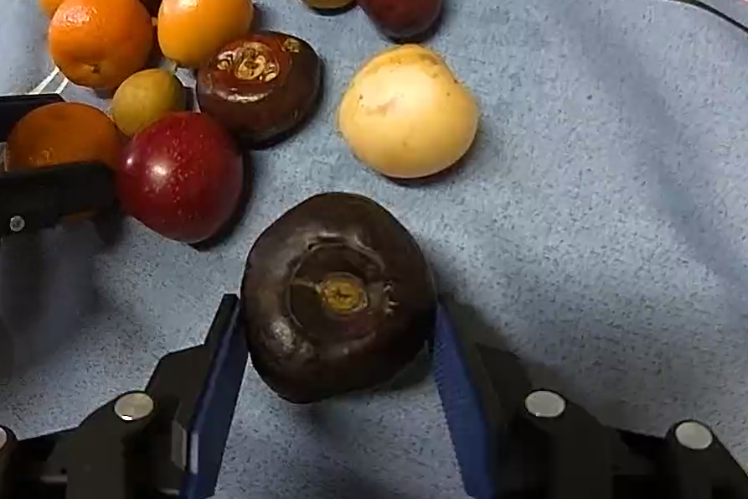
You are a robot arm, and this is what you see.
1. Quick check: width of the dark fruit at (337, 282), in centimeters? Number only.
4.3
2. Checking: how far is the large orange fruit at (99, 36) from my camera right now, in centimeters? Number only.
17.6
